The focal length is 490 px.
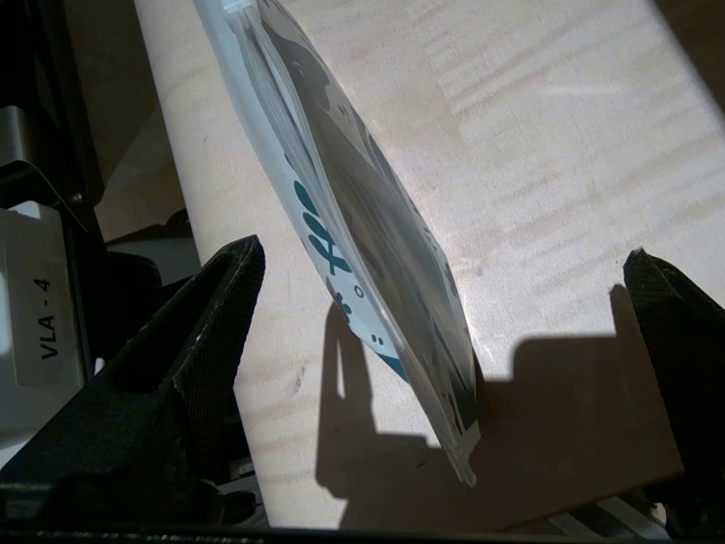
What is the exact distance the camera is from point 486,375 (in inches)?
6.43

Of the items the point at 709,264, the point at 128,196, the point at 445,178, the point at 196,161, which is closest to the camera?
the point at 709,264

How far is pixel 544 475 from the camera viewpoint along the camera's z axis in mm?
152

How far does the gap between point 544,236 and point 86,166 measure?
0.45 meters

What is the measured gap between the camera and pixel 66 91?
1.611 feet

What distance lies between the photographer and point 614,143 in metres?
0.16

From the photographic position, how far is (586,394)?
0.499 feet

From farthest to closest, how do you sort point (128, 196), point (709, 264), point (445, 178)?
point (128, 196) > point (445, 178) > point (709, 264)

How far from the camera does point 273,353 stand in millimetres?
192

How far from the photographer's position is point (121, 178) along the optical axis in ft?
4.34

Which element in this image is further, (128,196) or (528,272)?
(128,196)

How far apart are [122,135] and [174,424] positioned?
59.17 inches

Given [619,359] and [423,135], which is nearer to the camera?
[619,359]

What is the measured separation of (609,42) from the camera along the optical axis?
0.17 m

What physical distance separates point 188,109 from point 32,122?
0.29m

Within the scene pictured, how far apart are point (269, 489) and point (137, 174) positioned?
1.28 meters

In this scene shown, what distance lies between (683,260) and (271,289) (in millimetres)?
149

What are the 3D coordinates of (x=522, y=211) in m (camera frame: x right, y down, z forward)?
(0.058, -0.022, 0.169)

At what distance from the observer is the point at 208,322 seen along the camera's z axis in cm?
9.2

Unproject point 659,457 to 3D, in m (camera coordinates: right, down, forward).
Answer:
(0.093, 0.058, 0.142)

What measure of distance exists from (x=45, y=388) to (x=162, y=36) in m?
0.25

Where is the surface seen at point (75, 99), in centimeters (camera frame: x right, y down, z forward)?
(-28.5, -17.2, 50.8)

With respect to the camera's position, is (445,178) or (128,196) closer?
(445,178)
